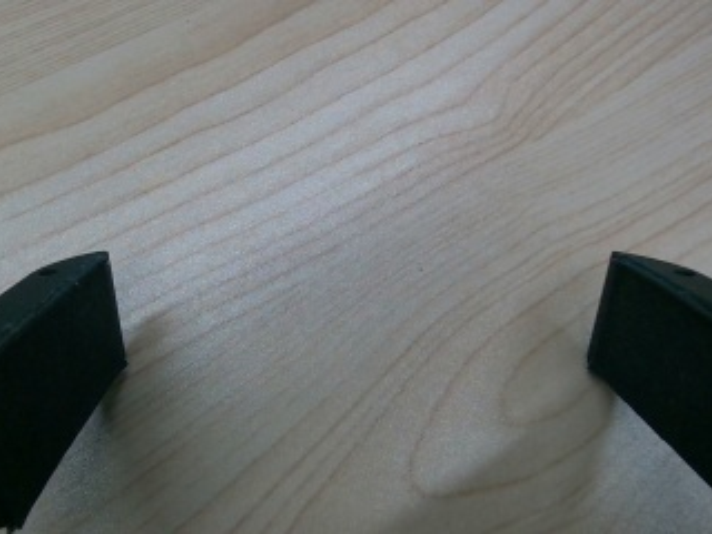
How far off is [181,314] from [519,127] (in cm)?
9.3

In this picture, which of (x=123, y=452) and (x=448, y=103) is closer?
(x=123, y=452)

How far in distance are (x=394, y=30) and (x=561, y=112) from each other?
5.0 centimetres

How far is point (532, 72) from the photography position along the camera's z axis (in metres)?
0.13

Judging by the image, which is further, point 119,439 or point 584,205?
point 584,205

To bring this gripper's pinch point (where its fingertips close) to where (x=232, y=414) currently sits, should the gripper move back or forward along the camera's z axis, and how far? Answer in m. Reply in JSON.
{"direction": "back", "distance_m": 0.022}

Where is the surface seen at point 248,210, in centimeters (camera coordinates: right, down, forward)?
(-2.5, -1.3, 10.8)

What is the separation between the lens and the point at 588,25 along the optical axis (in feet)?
0.46

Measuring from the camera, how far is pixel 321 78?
12.6 centimetres

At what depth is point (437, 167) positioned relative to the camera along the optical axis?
0.12m

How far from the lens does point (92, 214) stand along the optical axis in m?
0.10

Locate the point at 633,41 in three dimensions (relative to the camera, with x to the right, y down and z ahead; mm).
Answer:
(76, -62, 139)

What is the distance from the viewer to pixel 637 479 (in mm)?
92

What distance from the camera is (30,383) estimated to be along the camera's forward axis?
0.189 ft

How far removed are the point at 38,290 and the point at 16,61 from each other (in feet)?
0.31

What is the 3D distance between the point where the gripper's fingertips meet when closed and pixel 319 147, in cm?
3.3

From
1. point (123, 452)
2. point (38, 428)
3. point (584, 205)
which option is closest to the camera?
point (38, 428)

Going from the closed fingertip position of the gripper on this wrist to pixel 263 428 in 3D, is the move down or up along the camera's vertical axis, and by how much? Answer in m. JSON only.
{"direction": "down", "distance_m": 0.028}

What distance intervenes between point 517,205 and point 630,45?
65 mm

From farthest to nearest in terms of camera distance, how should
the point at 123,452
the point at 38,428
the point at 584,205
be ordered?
the point at 584,205, the point at 123,452, the point at 38,428

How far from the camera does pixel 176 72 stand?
0.405ft

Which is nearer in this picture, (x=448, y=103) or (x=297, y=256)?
(x=297, y=256)

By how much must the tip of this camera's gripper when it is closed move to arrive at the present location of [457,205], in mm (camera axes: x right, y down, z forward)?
(23, -16, 1)

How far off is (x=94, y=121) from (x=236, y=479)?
9.2 cm

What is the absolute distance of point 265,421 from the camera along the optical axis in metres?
0.09

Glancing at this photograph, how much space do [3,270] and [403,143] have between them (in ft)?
0.31

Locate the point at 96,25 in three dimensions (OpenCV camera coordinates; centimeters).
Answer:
(-7.3, -6.8, 12.9)
